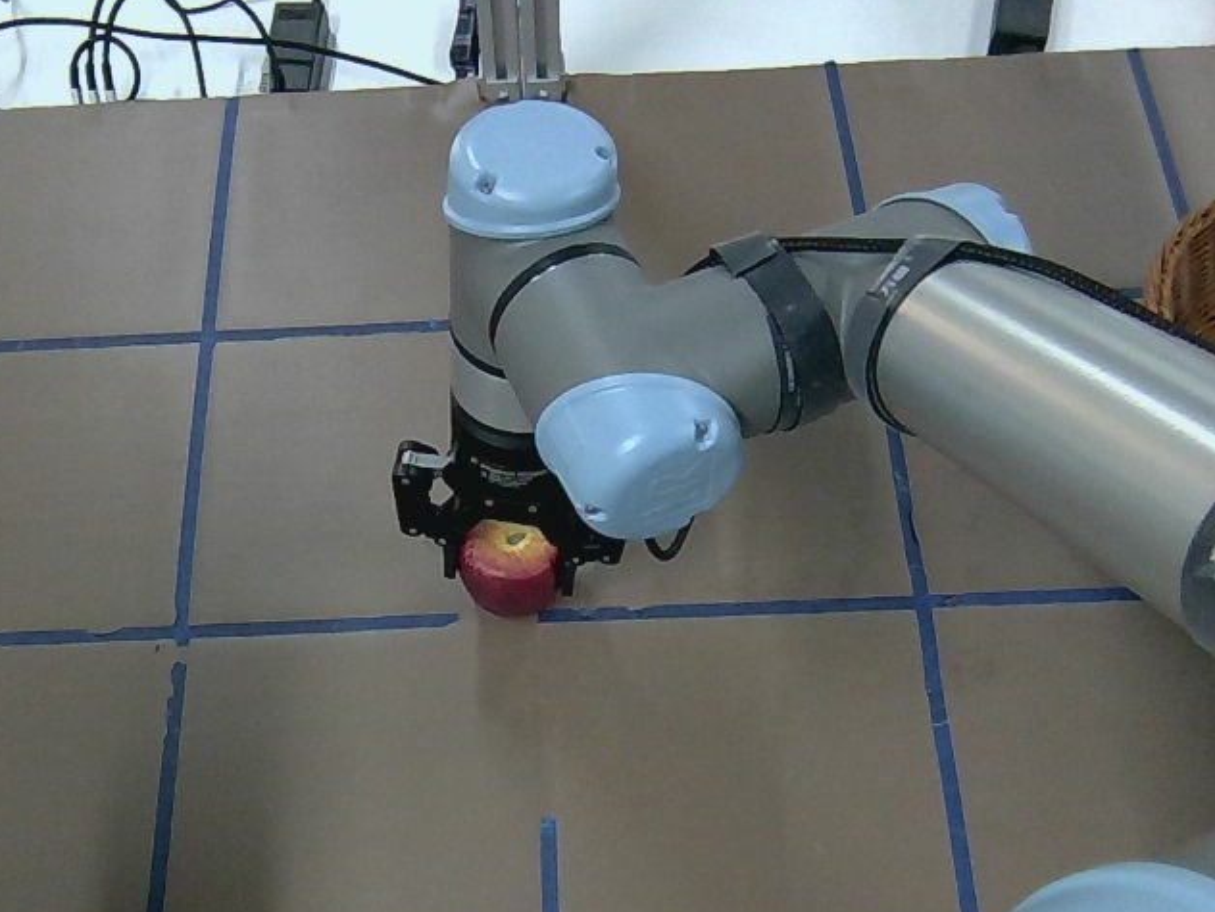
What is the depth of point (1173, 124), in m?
1.03
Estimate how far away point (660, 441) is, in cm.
52.5
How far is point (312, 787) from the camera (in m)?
0.84
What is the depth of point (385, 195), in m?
1.04
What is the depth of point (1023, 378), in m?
0.46
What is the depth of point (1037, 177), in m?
1.01
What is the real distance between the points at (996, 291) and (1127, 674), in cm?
44.0
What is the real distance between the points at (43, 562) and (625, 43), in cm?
69.8
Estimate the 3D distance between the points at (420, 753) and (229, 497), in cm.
23.6
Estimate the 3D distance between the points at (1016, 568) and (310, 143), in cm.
62.7
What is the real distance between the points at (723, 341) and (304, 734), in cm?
42.6
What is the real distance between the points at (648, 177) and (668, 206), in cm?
3.0
